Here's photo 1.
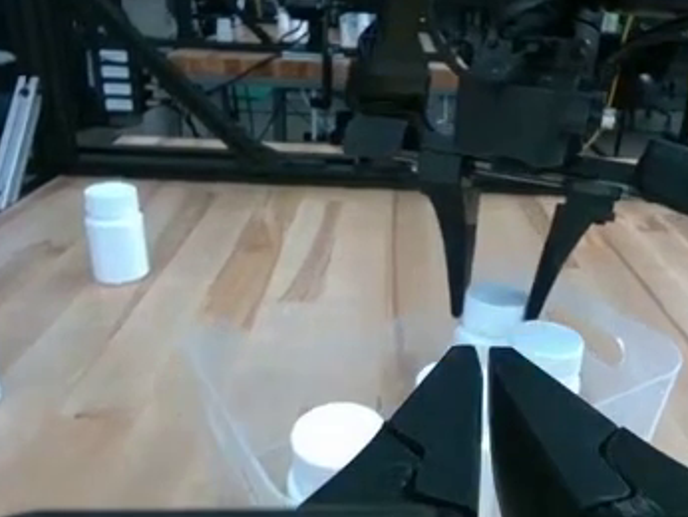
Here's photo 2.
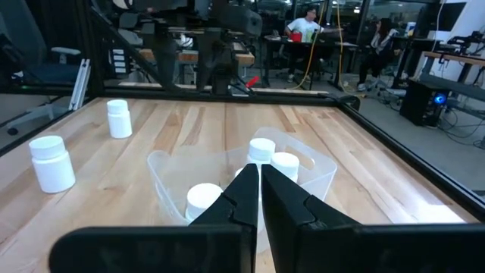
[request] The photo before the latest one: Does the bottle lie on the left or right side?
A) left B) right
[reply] A
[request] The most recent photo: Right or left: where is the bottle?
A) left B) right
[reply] A
